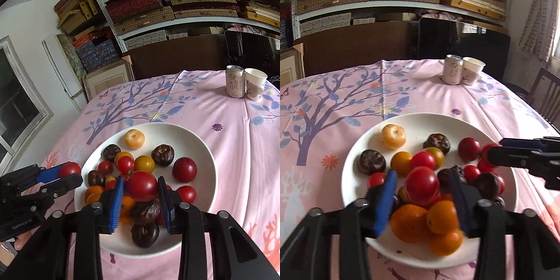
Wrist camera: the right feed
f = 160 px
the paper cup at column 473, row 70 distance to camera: 0.451 meters.
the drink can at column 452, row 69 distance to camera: 0.447 meters.
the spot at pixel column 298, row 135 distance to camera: 0.269 meters.
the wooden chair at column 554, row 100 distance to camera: 0.646 meters.
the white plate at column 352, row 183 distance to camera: 0.194 meters.
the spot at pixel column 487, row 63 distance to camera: 1.250 meters.
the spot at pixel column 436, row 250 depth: 0.138 meters.
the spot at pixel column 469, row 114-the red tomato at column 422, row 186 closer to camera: The red tomato at column 422, row 186.
